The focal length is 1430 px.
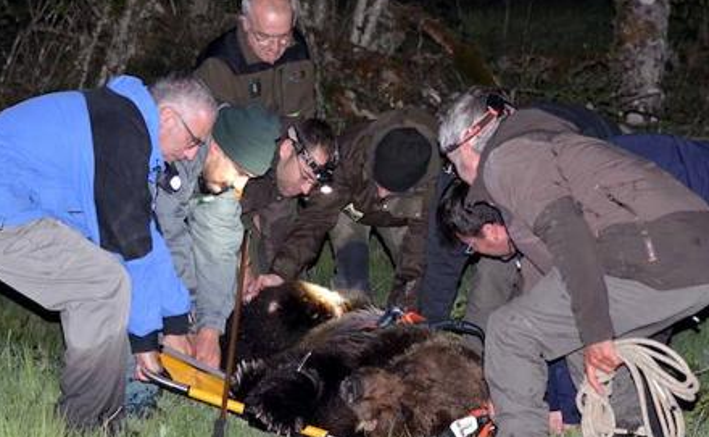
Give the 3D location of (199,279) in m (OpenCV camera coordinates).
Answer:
(-0.77, 0.30, 7.05)

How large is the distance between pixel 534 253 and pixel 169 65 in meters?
7.00

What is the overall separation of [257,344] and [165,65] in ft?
16.7

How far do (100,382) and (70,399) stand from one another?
0.49 feet

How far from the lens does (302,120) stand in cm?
784

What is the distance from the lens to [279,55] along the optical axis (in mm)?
8181

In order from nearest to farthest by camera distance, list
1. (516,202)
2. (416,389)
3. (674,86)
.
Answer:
(516,202) < (416,389) < (674,86)

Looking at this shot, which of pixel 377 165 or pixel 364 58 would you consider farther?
pixel 364 58

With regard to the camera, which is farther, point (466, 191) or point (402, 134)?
point (402, 134)

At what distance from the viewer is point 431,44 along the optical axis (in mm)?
13407

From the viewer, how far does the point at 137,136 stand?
5575mm

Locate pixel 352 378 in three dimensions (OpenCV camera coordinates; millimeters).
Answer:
(-11, 699, 6290)

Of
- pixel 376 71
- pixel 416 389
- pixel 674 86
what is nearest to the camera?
pixel 416 389

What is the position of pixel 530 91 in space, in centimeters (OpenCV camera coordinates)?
(145, -105, 1177)

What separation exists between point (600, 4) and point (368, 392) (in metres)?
16.4

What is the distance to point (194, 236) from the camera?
276 inches

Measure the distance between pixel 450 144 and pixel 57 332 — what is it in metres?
3.40

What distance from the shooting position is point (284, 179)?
743cm

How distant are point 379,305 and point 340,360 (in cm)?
198

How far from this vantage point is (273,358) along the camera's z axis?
6.81 metres

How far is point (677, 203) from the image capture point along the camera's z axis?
206 inches

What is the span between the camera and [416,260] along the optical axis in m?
8.01

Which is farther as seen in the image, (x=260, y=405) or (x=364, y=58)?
(x=364, y=58)
